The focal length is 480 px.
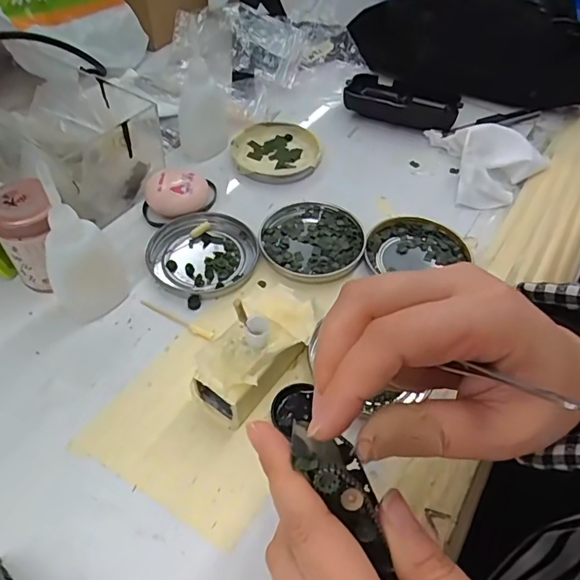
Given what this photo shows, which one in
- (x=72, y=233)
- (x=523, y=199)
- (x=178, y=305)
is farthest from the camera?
(x=523, y=199)

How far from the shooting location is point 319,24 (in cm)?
59.1

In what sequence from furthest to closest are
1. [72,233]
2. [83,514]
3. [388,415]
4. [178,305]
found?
[178,305]
[72,233]
[83,514]
[388,415]

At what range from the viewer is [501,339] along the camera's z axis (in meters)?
0.163

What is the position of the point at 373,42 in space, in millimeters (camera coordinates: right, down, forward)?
(93, -274, 534)

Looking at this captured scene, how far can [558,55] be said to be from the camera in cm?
49.3

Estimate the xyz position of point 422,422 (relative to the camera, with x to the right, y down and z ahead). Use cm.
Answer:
(4.5, 4.5, 16.3)

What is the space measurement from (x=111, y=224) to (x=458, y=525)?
12.65 inches

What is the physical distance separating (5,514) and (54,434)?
0.044 m

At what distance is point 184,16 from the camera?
56.1cm

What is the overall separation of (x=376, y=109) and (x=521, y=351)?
1.187 feet

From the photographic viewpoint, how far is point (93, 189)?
359 millimetres

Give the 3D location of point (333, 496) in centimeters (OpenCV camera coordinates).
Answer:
(1.5, 7.3, 17.1)

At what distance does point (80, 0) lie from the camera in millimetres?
442

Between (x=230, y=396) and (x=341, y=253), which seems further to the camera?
(x=341, y=253)

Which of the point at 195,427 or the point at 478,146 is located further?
the point at 478,146

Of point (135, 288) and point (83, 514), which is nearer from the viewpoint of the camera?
point (83, 514)

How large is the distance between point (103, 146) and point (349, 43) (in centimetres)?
32.9

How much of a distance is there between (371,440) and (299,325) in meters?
0.134

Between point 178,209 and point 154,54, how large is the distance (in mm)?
280

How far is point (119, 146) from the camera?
35.1 cm

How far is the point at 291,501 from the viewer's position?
6.54 inches

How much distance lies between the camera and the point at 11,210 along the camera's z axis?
0.959ft
